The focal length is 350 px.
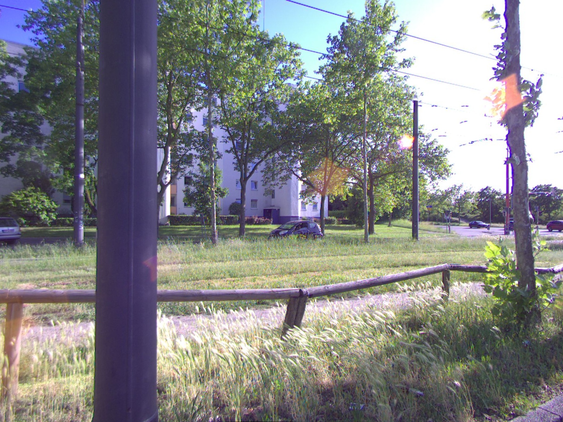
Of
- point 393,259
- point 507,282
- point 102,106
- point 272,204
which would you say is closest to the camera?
point 102,106

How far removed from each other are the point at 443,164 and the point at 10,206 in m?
43.1

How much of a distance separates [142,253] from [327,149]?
26.5 meters

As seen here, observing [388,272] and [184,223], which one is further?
[184,223]

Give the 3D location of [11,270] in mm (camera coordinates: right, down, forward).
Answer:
(-6465, 1363, 7953)

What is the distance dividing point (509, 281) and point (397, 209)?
6590 cm

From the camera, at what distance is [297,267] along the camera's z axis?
30.4 feet

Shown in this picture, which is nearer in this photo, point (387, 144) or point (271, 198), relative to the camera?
point (387, 144)

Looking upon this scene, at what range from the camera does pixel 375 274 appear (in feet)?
26.7

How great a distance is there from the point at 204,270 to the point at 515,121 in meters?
6.57

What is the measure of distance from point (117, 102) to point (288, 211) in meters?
50.0

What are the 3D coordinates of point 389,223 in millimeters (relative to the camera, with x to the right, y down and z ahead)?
(17137, 1975, 55999)

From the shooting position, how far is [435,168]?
32047 mm

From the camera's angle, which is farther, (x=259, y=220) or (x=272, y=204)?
(x=272, y=204)

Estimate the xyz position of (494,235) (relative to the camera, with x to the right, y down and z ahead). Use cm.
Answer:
(269, 30, 453)

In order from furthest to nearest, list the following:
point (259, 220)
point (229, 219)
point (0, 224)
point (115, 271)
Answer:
1. point (259, 220)
2. point (229, 219)
3. point (0, 224)
4. point (115, 271)

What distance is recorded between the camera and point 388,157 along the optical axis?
3093 centimetres

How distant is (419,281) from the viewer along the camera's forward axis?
7612 millimetres

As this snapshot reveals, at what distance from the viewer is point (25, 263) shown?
8.89m

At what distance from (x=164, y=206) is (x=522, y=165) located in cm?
3946

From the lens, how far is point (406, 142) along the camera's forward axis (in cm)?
3007

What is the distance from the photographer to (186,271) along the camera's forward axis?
27.2ft

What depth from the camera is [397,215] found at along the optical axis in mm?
68816
